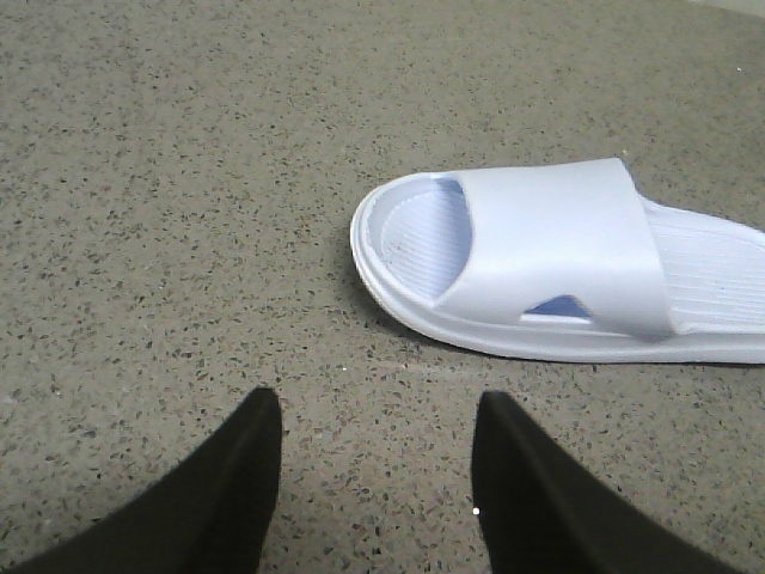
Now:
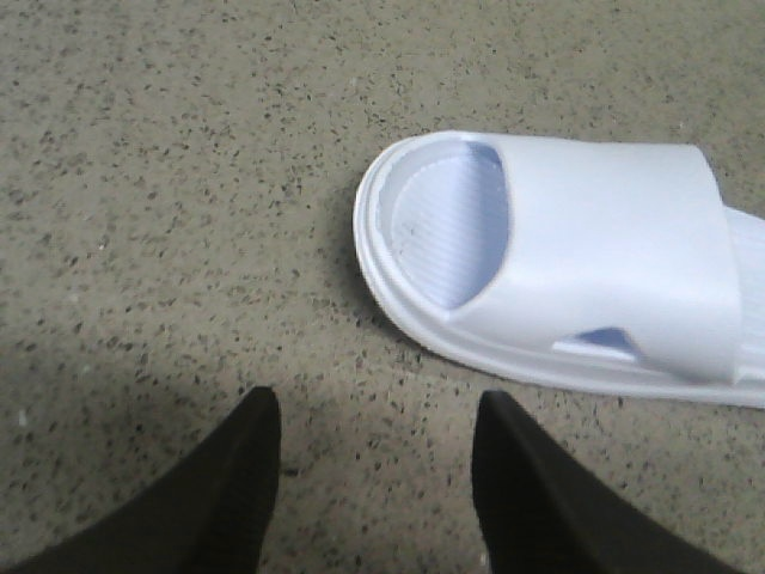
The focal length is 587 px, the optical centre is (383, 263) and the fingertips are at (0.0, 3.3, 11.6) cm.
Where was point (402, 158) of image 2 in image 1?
[384, 194]
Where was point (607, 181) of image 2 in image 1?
[546, 190]
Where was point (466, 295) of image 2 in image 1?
[446, 287]
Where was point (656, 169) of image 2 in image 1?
[585, 176]
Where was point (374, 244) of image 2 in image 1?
[368, 256]
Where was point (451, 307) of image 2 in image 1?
[434, 297]
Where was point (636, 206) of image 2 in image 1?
[570, 204]
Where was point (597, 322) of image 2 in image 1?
[552, 292]
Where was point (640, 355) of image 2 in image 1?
[594, 318]
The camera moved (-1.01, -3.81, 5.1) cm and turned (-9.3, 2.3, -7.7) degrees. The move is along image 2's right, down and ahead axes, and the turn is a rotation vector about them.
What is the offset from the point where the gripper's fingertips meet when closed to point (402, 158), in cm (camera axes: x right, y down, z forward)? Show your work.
Same point in image 1: (384, 194)
Lens distortion: small
Corrected for the turn = (384, 194) rotated by (9.3, -2.3, 7.7) degrees = (376, 94)
Disparity in y = 94 - 158 = -64 px
Pixels from centre = 94 - 263 = -169 px
Depth = (focal length * move down - pixels from centre * move ahead) / disparity = (587 * (-3.81) - (-169) * 5.1) / (-64) = (-2236.47 - (-861.9)) / (-64) = -1374.57 / (-64) = 21.5 cm
Right of the camera = (x - centre x) * depth / focal length = (402 - 383) * 21.5 / 587 = 0.7 cm
Down from the camera = (y - centre y) * depth / focal length = (158 - 263) * 21.5 / 587 = -3.8 cm
Offset = (right, down, depth) - fingertips = (0.7, -3.8, 21.5) - (0.0, 3.3, 11.6) = (0.7, -7.1, 9.9) cm
Would closing now pinch that exact spot? no
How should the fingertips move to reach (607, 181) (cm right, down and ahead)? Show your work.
Same point in image 1: (546, 190)
Lens distortion: small
Corrected for the turn = (546, 190) rotated by (9.3, -2.3, 7.7) degrees = (540, 114)
Disparity in x = 540 - 607 = -67 px
Pixels from centre = 540 - 383 = 157 px
Depth = (focal length * move right - pixels from centre * move ahead) / disparity = (587 * (-1.01) - 157 * 5.1) / (-67) = (-592.87 - 800.7) / (-67) = -1393.57 / (-67) = 20.8 cm
Right of the camera = (x - centre x) * depth / focal length = (607 - 383) * 20.8 / 587 = 7.9 cm
Down from the camera = (y - centre y) * depth / focal length = (181 - 263) * 20.8 / 587 = -2.9 cm
Offset = (right, down, depth) - fingertips = (7.9, -2.9, 20.8) - (0.0, 3.3, 11.6) = (7.9, -6.2, 9.2) cm
Would closing now pinch that exact spot? no
